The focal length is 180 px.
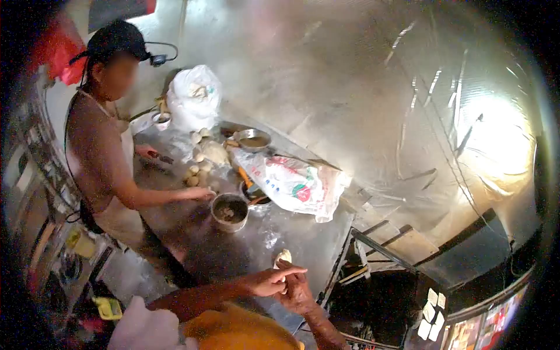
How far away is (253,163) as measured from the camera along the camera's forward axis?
33.59 inches

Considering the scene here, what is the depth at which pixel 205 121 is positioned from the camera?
3.353 feet

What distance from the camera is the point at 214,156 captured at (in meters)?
0.928

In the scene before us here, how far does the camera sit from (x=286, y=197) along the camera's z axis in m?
0.812

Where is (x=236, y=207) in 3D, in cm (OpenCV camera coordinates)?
(-16.2, 12.4, 73.0)

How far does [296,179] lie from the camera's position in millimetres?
854

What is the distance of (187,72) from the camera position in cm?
81.9

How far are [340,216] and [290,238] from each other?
1.075 feet

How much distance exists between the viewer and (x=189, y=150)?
93.5 centimetres

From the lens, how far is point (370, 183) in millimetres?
826

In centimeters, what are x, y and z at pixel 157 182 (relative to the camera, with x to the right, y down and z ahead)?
(-53.0, 2.1, 67.5)

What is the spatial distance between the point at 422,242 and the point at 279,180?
950 mm

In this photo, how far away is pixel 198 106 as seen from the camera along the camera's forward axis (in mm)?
891

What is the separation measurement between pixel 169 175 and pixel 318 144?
752 mm

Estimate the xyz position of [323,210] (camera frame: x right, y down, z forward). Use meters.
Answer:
(0.219, 0.148, 0.789)
